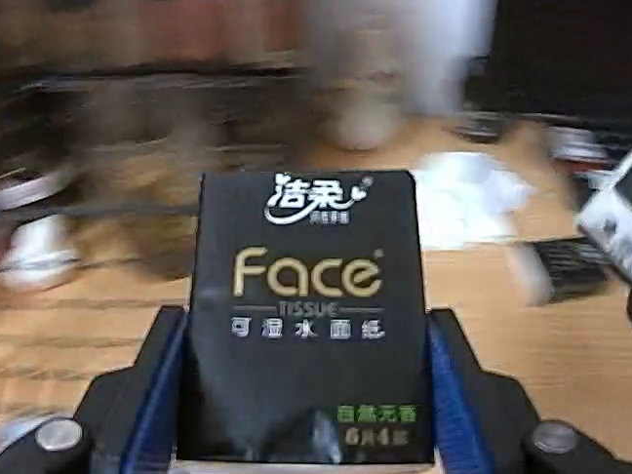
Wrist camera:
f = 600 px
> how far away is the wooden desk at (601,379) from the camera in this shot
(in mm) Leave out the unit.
322
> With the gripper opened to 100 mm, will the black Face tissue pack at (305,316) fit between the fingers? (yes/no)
yes
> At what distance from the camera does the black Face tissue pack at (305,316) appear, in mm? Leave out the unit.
108
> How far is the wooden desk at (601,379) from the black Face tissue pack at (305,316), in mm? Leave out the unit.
303
